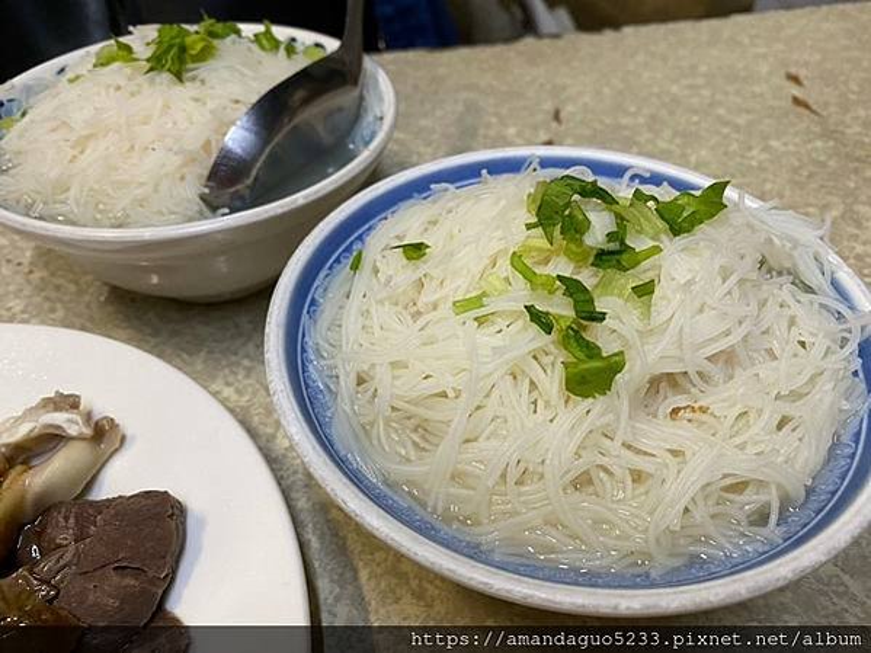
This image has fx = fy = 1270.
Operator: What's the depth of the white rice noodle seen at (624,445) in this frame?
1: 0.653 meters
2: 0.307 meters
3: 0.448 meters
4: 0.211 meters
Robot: 2
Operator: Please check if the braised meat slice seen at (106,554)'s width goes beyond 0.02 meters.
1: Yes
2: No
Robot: 1
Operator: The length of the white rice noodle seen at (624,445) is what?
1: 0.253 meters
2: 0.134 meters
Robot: 2
